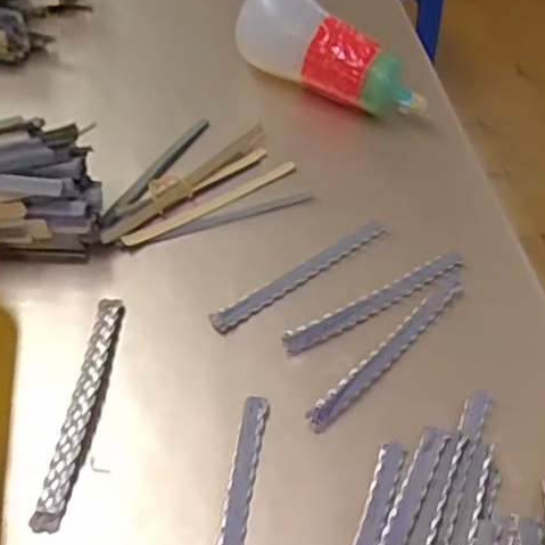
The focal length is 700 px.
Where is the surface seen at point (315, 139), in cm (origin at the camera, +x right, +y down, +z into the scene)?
(3.3, -10.0, 53.1)

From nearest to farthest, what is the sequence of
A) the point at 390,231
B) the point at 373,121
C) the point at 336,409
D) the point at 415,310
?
the point at 336,409, the point at 415,310, the point at 390,231, the point at 373,121

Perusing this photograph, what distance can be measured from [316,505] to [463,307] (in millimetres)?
161

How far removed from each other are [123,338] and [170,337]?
0.026 metres

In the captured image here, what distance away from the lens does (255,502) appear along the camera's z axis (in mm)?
349

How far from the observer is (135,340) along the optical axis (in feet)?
1.336

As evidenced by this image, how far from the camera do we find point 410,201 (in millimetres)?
526

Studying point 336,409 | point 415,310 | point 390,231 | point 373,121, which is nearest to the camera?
point 336,409

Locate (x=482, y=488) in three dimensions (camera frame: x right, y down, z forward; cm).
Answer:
(10.8, 11.1, 34.8)

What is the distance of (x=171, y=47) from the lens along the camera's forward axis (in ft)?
1.930

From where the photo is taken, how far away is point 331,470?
364 millimetres

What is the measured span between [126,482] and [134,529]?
25 mm

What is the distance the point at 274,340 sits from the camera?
41.2 cm

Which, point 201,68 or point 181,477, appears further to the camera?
point 201,68

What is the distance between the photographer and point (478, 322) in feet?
1.427

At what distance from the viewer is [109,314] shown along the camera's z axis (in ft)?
1.357

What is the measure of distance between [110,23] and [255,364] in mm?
366

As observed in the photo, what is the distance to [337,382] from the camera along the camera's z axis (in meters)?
0.398

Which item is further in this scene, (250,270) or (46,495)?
(250,270)

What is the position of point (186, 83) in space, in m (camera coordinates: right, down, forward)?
(-0.069, -0.152, 0.579)

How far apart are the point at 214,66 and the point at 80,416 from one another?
32.5 centimetres

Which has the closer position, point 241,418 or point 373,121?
point 241,418

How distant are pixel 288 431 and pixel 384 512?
6.6cm
